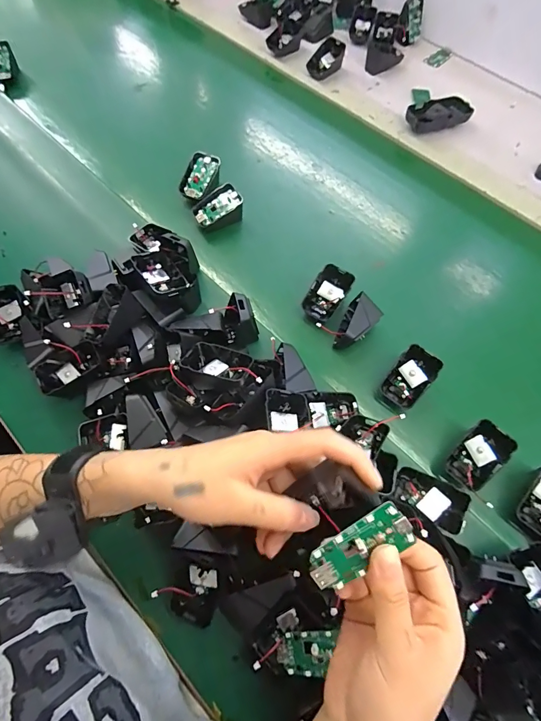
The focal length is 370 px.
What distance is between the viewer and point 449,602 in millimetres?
224

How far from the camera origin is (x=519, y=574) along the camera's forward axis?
306 mm

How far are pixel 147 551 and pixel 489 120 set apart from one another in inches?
33.31

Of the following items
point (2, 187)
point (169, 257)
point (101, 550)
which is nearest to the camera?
point (101, 550)

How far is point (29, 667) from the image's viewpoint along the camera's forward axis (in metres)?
0.20

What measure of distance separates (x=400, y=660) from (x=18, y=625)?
211 mm

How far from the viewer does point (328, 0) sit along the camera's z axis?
78.9cm

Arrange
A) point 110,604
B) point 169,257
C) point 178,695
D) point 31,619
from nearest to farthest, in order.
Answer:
point 31,619 → point 178,695 → point 110,604 → point 169,257

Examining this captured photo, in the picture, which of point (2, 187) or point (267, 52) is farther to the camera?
point (267, 52)

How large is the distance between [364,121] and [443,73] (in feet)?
0.76

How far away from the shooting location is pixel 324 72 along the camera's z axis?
68.9cm

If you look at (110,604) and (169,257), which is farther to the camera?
(169,257)

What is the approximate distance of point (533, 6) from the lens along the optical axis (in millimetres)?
682

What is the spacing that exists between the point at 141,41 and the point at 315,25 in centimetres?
44.1

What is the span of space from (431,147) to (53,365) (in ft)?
2.19

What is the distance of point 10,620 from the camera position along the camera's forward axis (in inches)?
8.25

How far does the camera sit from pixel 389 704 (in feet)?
0.65

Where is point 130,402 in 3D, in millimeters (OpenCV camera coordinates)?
(-143, 43, 383)

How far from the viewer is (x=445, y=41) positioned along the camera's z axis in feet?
2.47

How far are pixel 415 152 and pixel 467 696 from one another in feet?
2.32

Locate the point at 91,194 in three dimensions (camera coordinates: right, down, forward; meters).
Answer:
(-0.265, -0.247, 0.554)

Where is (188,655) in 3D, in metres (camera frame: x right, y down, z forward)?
(-0.074, 0.265, 0.336)
